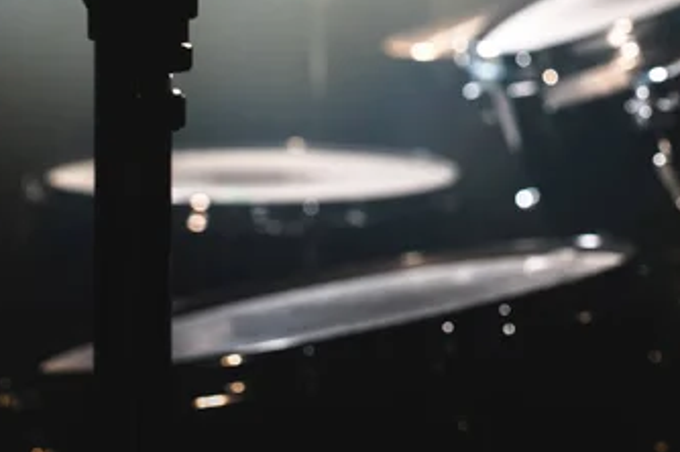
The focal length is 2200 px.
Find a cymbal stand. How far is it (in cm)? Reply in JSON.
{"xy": [133, 11], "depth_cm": 84.5}
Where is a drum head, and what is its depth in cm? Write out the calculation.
Pixel: (373, 302)
Edges: (43, 367), (626, 253)
Size in pixels = √((626 - 43)² + (367 - 253)²) = 594 px
Real size ≈ 31.0 cm
Distance from the camera = focal length × real size / size in pixels = 2200 × 31.0 / 594 = 114.8 cm
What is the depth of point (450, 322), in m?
1.081
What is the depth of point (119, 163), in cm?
84.7
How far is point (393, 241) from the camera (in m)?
1.543
